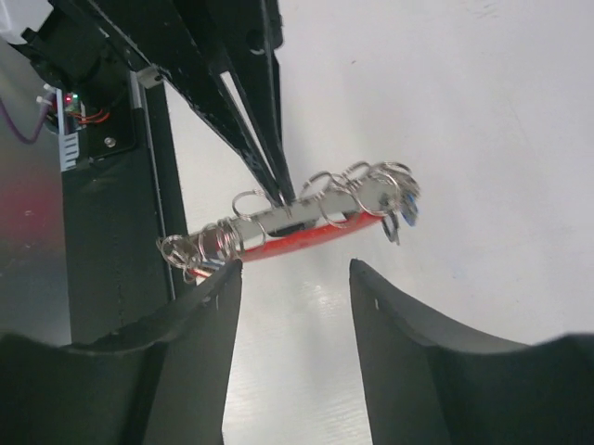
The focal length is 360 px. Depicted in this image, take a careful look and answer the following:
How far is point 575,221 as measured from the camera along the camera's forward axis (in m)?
0.420

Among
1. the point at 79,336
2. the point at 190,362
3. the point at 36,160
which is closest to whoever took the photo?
the point at 190,362

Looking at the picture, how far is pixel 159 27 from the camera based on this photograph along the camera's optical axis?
0.400 ft

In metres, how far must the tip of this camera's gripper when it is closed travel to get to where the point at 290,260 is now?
0.292

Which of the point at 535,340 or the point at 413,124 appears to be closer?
the point at 535,340

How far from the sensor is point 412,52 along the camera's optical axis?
49.6cm

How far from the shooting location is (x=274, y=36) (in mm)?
143

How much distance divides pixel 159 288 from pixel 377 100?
37.3 centimetres

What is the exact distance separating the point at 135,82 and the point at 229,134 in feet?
1.496

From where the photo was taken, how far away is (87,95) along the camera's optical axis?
490 millimetres

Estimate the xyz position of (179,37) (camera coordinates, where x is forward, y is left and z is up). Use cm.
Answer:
(12.6, 4.2, 6.7)

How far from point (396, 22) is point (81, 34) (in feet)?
1.335

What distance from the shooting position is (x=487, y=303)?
1.334 ft

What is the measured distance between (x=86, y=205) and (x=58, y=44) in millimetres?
194

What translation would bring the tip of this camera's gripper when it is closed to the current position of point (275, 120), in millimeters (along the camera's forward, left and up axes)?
(7, 9, 64)

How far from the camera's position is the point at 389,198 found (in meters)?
0.194

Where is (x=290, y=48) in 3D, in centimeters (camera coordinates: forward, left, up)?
(51.8, 1.2, 25.7)

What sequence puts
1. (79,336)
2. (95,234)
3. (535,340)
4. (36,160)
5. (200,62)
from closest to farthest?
(200,62), (535,340), (79,336), (95,234), (36,160)

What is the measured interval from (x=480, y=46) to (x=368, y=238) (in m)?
0.311

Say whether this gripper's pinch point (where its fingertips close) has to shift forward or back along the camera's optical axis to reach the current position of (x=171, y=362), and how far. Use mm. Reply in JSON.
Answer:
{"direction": "back", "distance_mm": 83}

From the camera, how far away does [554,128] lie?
45.0cm

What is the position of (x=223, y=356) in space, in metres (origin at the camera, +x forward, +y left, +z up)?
(0.111, 0.023, -0.040)

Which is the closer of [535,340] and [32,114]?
[535,340]

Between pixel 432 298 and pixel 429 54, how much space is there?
33.0 cm

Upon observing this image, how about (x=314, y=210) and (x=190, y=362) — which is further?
(x=314, y=210)

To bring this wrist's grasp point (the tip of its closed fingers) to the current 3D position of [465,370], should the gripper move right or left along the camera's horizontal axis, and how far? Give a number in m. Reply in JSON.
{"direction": "right", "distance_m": 0.023}

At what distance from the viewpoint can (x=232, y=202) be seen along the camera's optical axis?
1.536 feet
